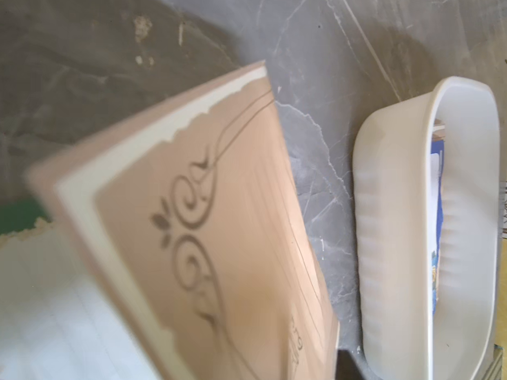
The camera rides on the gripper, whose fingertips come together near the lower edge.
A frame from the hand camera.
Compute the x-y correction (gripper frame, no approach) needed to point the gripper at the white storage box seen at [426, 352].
To center the white storage box seen at [426, 352] on the tool axis, the gripper moves 8.7 cm to the right and 7.0 cm down.
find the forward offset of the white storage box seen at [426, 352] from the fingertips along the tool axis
The gripper's remaining advance to be level with the white storage box is 5.8 cm.
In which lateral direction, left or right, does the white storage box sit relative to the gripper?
With respect to the fingers, the white storage box is located on the right.
